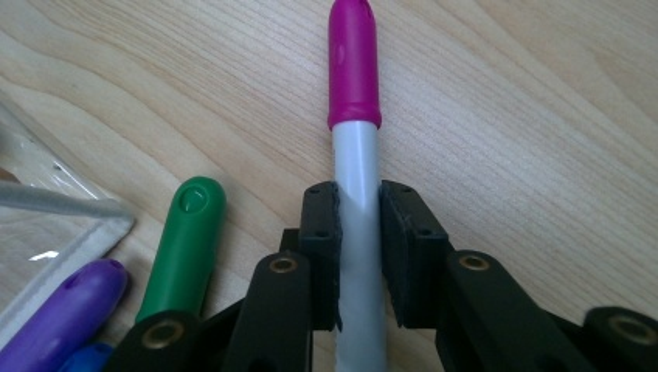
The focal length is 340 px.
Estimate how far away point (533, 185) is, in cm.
11.5
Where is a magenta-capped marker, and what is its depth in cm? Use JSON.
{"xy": [354, 146], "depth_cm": 8.7}
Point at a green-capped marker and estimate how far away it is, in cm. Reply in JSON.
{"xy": [187, 239], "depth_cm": 9.9}
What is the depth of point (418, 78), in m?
0.123
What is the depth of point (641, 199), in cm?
11.3
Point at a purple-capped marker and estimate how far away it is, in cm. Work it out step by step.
Position in the image: (73, 306)
Edges: (44, 302), (86, 341)
Size in pixels = √((86 - 44)² + (341 - 302)²) = 57 px
Actual size ≈ 1.6 cm
Depth = focal length × actual size / size in pixels = 340 × 1.6 / 57 = 9.5 cm
